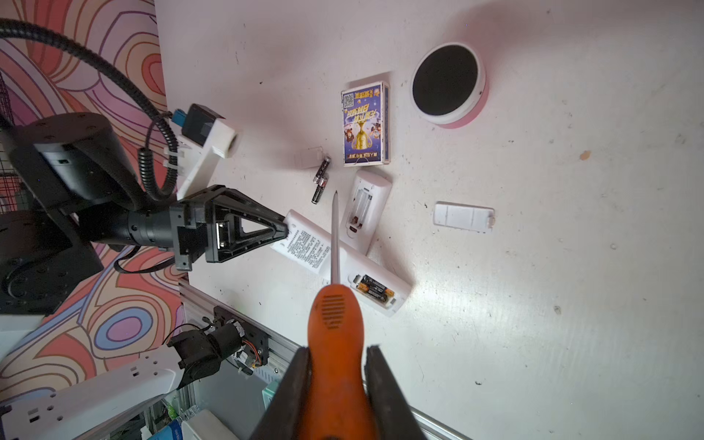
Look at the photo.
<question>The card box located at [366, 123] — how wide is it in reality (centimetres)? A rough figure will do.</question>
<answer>6cm</answer>
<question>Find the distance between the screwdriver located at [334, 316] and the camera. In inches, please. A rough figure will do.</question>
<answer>4in</answer>
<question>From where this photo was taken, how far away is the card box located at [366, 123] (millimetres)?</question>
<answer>303mm</answer>
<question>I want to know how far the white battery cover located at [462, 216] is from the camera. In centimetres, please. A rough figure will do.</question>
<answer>27cm</answer>
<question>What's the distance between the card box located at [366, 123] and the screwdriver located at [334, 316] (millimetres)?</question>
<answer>257mm</answer>
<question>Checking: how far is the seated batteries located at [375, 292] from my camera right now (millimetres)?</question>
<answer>298mm</answer>
